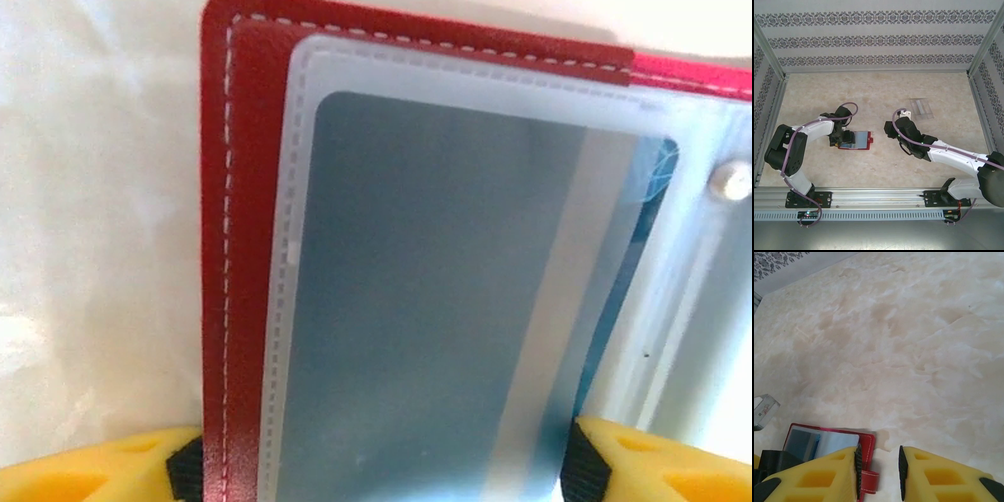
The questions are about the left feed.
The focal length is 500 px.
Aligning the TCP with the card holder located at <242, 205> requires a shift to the left.
